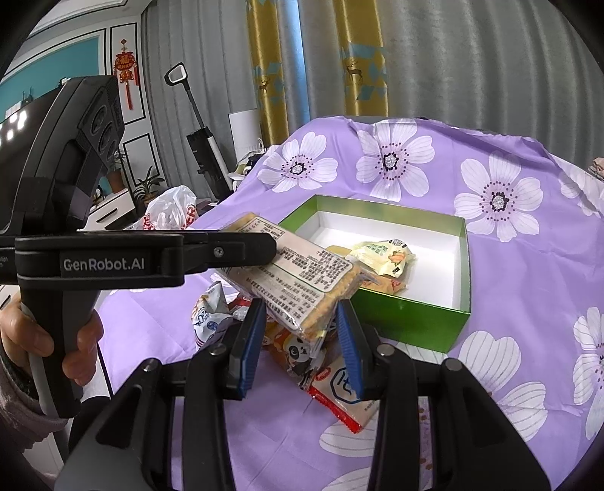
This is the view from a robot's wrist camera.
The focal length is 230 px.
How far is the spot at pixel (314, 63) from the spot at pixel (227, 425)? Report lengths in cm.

125.6

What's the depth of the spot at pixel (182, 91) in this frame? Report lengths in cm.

136.8

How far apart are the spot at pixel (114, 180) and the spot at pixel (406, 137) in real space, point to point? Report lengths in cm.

233.1

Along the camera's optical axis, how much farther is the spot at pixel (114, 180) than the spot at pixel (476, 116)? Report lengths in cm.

95.3

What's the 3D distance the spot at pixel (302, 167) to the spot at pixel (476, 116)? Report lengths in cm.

75.7

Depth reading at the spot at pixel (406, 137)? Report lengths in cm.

51.0

